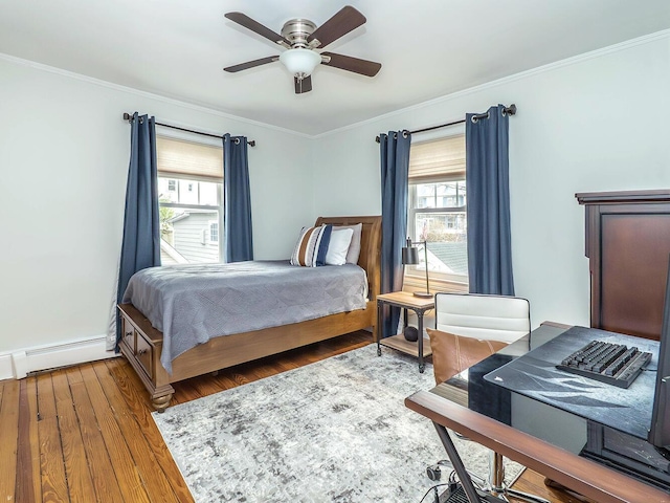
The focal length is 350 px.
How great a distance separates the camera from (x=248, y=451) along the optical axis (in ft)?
6.05

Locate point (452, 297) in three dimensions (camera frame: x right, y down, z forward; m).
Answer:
(0.71, 0.27, 2.08)

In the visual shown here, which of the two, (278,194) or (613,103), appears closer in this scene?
(613,103)

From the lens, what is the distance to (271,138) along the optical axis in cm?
438

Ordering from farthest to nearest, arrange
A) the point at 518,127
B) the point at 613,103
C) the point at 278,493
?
the point at 518,127 > the point at 613,103 > the point at 278,493

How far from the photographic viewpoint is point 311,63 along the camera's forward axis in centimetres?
208

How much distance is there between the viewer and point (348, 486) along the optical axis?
158 centimetres

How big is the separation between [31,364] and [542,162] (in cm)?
441

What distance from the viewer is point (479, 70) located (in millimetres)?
2791

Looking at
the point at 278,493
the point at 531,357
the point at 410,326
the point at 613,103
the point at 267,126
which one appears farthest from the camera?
the point at 267,126

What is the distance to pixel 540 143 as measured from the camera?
2730 millimetres

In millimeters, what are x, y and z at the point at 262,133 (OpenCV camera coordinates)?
(-903, -1462, 4285)

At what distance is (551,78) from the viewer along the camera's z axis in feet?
8.75

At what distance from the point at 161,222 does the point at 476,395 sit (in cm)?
349

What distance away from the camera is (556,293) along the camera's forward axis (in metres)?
2.70

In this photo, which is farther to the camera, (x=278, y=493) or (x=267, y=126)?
(x=267, y=126)

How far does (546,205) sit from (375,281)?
1707 mm

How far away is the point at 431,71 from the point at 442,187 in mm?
1091

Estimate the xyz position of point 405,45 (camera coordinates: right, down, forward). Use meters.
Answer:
(0.49, -1.44, 2.41)

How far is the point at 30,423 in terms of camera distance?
210 centimetres

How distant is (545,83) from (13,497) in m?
4.07

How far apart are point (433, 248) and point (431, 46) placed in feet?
6.06

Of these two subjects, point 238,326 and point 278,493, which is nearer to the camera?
point 278,493
